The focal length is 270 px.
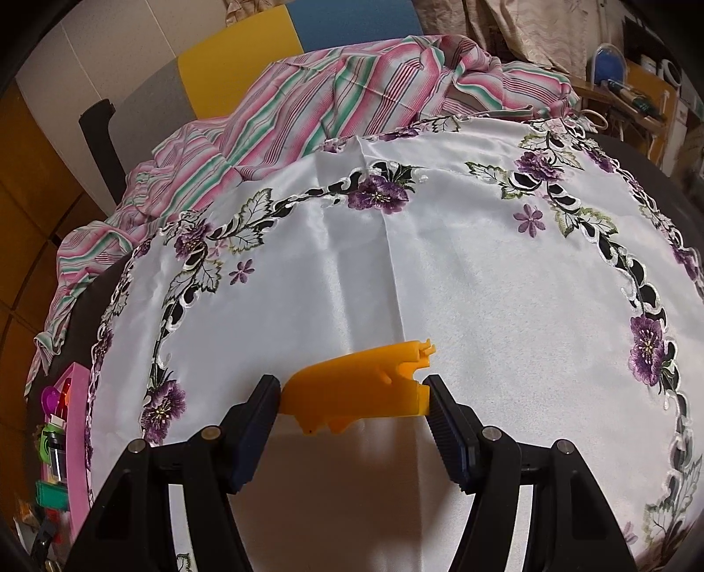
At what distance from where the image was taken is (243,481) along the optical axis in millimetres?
66

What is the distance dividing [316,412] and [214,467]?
0.056 metres

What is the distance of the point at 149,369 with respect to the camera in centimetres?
20.6

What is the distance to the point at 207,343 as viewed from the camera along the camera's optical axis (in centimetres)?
20.1

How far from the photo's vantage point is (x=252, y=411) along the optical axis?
0.088 metres

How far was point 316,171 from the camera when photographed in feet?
0.983

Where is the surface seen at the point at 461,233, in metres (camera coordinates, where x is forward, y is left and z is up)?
(0.202, -0.091, 0.060)

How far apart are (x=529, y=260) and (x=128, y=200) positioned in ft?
3.418

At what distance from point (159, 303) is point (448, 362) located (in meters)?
0.295

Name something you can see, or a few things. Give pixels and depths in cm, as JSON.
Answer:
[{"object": "floral tablecloth", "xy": [483, 286], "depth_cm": 17.3}]

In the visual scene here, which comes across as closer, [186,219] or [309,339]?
[309,339]

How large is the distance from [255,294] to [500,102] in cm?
46.6

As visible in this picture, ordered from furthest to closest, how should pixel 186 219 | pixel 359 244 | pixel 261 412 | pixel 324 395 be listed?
pixel 186 219, pixel 359 244, pixel 324 395, pixel 261 412

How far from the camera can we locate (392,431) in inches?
5.47

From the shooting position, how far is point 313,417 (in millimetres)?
110

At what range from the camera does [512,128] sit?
0.866 feet

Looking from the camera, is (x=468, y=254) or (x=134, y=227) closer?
(x=468, y=254)

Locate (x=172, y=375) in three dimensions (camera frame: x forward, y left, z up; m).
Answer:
(0.191, 0.152, -0.058)
